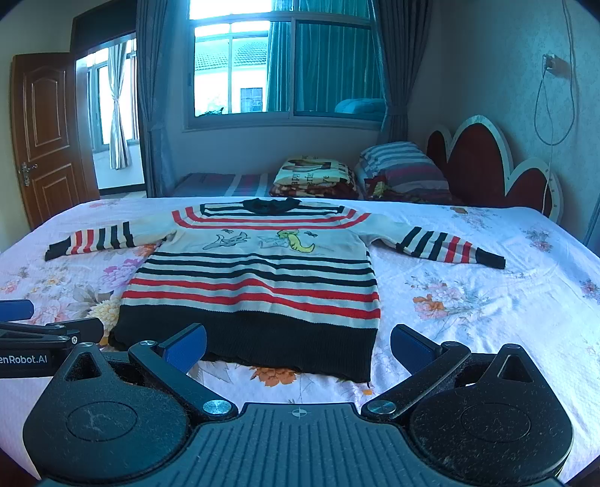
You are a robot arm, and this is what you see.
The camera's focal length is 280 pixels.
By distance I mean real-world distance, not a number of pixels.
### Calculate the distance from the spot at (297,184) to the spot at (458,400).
5.2 feet

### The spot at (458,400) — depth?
0.2 feet

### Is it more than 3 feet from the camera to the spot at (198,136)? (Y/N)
Y

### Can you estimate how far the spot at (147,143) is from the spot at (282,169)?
3.8 feet

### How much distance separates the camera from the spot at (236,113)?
6.5 feet

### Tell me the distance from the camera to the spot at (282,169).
5.8 feet

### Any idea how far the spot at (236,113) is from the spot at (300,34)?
2.9 feet

